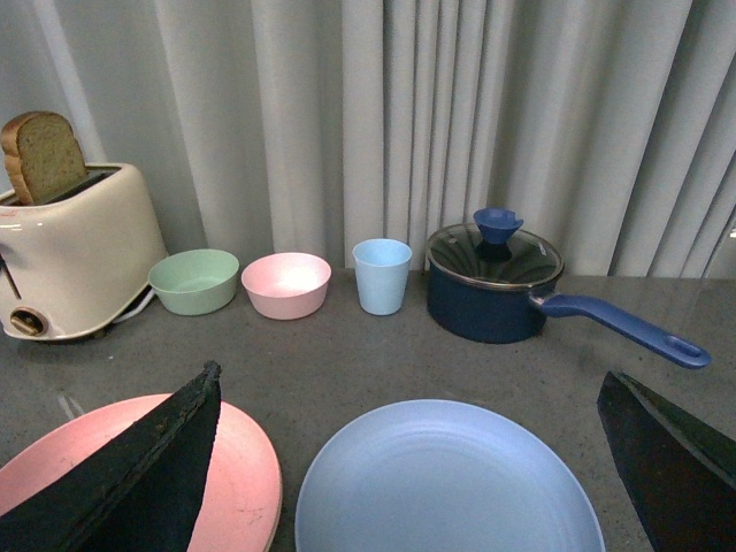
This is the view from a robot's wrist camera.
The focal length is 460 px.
<question>Taking the long handle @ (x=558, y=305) as reference, does the light blue plate @ (x=422, y=476) lie to the right or left of it in the picture?</question>
<answer>left</answer>
<question>Which way does the long handle have to go in the picture to reach the light blue plate @ (x=422, y=476)? Up or down?</question>
<answer>down</answer>
